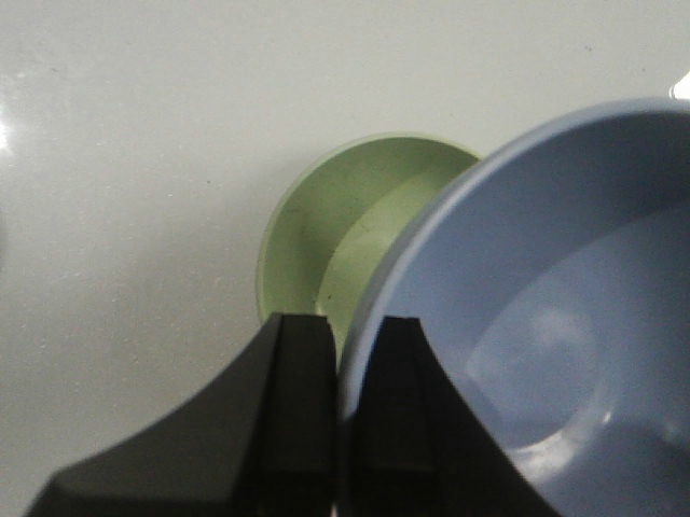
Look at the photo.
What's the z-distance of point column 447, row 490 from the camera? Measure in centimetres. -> roughly 6.7 cm
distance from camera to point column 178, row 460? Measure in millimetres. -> roughly 66 mm
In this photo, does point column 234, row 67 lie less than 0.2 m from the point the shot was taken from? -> nope
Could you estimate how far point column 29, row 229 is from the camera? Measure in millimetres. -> roughly 265 mm
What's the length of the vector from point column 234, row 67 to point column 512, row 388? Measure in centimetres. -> roughly 22.1 cm
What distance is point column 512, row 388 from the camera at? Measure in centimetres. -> roughly 15.9 cm
